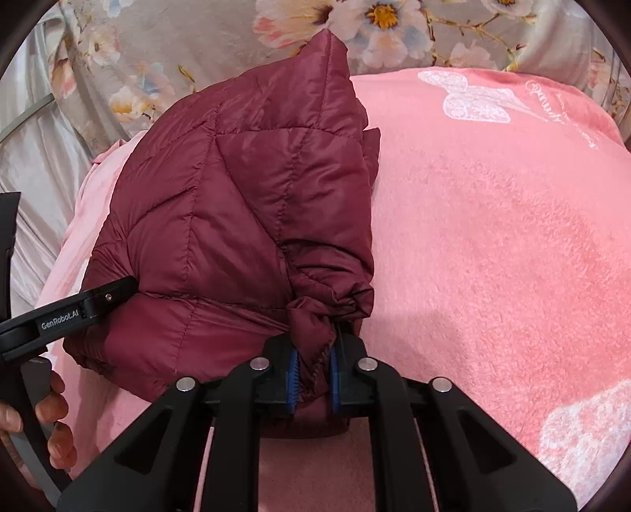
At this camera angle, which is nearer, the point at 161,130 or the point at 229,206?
the point at 229,206

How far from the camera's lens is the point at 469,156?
0.186 metres

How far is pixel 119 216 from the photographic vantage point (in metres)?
0.138

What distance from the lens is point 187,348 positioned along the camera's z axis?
104mm

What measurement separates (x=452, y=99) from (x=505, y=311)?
35.0 cm

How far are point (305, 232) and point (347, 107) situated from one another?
0.231 ft

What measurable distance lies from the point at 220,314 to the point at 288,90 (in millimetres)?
122

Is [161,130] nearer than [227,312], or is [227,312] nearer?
[227,312]

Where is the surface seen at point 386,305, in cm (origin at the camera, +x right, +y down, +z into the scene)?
(3.8, 2.7, 12.2)

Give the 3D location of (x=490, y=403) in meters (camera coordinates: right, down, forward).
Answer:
(0.078, 0.066, 0.072)

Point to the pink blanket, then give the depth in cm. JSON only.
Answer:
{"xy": [492, 236], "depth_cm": 12.6}

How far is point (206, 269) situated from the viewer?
0.356 feet

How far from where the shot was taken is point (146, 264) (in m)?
0.119

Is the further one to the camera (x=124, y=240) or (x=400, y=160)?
(x=400, y=160)

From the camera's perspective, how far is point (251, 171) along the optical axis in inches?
4.26

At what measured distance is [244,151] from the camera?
0.360 feet

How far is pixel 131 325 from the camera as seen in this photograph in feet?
0.368
